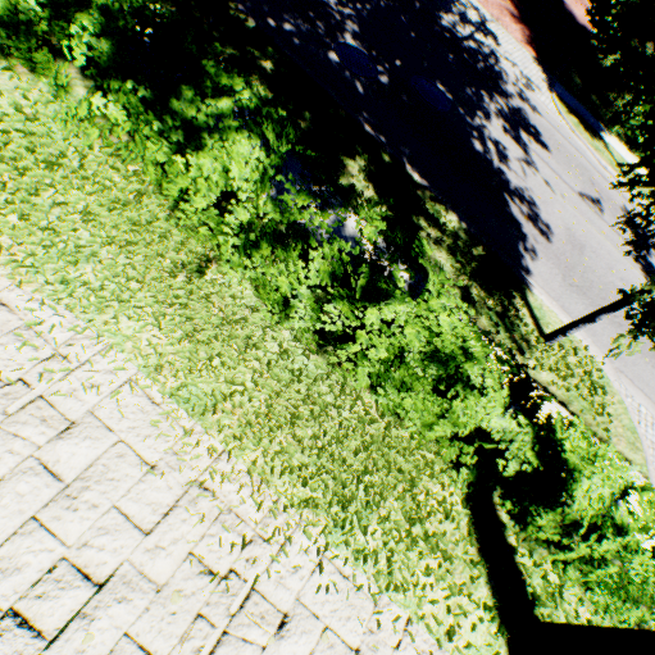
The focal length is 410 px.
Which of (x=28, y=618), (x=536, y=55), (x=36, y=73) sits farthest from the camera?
(x=536, y=55)

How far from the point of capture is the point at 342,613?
3916 mm

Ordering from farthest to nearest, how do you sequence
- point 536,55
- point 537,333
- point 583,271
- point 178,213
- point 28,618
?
point 536,55 > point 583,271 > point 537,333 > point 178,213 > point 28,618

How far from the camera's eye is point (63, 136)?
4.81 m

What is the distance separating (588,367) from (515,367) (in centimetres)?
383

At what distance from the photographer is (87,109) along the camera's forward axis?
205 inches

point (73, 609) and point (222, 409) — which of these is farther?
point (222, 409)

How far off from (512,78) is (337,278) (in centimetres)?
1219

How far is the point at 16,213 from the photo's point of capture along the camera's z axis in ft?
14.0

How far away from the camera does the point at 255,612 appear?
3.63 m

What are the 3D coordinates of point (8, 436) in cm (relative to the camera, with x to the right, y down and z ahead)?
(-257, 88, 344)

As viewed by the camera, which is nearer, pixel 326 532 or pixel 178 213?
pixel 326 532

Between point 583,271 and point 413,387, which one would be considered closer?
point 413,387

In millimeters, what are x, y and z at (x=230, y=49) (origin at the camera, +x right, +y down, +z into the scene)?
(-1632, -4711, 6907)

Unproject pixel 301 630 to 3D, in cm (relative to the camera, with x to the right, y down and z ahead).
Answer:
(-22, 269, 372)

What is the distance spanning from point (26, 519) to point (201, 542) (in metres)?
1.34

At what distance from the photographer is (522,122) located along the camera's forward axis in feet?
38.5

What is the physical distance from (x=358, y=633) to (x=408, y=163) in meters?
7.50

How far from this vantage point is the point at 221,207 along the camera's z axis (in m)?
5.38

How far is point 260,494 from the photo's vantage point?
4.05 m

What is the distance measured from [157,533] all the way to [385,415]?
8.89 ft

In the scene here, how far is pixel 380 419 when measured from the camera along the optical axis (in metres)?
5.05

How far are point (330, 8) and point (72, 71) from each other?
678 centimetres
